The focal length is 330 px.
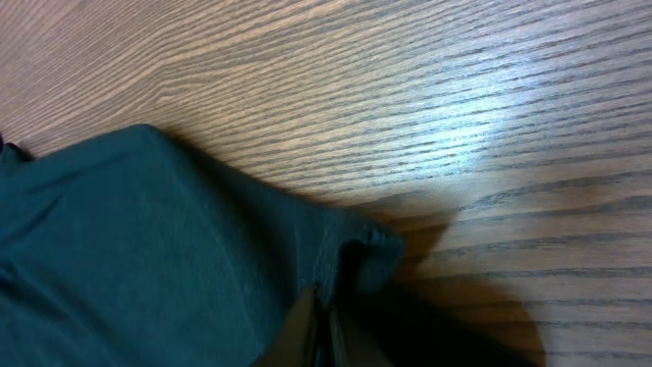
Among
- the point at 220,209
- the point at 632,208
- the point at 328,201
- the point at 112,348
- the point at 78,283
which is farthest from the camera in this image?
the point at 78,283

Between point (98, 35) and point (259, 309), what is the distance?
0.240m

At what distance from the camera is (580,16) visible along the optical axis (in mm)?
114

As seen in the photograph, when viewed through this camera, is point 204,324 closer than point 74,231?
Yes

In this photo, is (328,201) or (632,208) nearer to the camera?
(632,208)

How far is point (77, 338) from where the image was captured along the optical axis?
26.8 centimetres

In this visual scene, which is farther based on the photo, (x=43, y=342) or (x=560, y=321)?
(x=43, y=342)

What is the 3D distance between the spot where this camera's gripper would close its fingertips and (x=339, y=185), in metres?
0.076

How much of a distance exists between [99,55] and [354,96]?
0.219 meters

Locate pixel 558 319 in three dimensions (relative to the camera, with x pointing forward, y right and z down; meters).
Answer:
(0.122, 0.088, 0.051)

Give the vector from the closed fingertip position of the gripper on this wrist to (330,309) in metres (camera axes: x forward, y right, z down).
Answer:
(-0.019, 0.002, -0.005)

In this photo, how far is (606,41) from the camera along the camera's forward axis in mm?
111

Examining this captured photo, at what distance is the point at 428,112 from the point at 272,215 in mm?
95

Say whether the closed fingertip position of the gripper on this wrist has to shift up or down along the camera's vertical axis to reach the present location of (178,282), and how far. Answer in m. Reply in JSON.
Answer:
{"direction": "down", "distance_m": 0.031}

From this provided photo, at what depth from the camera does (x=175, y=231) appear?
0.213 metres

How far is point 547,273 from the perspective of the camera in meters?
0.123

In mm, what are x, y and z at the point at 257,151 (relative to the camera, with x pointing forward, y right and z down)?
(185, -37, -17)

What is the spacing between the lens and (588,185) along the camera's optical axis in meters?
0.115

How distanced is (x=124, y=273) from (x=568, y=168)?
0.904 ft

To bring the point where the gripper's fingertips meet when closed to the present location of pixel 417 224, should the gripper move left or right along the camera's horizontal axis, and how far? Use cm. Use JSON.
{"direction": "right", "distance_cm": 4.2}

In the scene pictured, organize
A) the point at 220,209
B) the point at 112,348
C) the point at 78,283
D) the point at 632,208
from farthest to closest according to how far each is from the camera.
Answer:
the point at 78,283 → the point at 112,348 → the point at 220,209 → the point at 632,208

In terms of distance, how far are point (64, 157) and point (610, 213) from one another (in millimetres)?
342

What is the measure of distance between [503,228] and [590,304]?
0.037 meters

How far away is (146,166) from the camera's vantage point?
223mm

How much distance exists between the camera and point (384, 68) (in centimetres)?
14.8

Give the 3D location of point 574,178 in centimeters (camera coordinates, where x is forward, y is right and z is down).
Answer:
(11.7, 9.0, -0.1)

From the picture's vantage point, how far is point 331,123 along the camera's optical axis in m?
0.162
